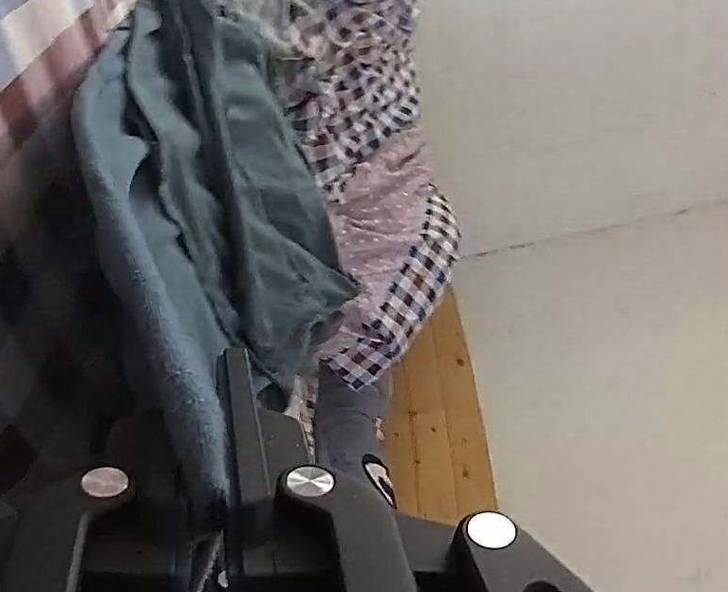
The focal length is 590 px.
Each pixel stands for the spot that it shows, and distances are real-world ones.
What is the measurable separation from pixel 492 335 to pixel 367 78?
0.959m

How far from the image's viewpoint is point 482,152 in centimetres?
176.0

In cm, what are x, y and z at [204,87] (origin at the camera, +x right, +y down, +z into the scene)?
(-13.4, -18.1, 47.0)

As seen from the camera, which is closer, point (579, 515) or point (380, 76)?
point (380, 76)

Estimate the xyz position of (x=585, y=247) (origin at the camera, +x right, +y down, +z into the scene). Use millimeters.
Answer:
(801, -146, 1986)

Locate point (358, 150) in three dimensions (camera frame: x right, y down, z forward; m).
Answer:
(-0.006, -0.289, 1.153)

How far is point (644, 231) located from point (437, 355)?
3.158 ft

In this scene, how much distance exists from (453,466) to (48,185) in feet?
4.514

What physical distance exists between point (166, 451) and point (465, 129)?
5.659 feet

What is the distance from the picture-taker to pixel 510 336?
1.783 meters

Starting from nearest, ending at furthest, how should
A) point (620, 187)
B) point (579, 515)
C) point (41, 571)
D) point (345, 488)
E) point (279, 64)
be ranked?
point (41, 571), point (345, 488), point (279, 64), point (579, 515), point (620, 187)

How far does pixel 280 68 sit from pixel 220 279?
0.378 m

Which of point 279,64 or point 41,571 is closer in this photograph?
point 41,571

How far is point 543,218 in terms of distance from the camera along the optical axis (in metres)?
1.972

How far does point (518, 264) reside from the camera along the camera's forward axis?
1984mm

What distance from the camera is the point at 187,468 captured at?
88 mm

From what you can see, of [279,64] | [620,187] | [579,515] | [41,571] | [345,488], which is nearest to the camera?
[41,571]

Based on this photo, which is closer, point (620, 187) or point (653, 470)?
point (653, 470)

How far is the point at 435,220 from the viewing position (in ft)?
4.260

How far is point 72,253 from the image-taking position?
0.235 metres

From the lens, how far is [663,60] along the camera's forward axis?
1581 mm

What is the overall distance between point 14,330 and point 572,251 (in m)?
1.996

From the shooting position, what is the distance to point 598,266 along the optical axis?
75.42 inches
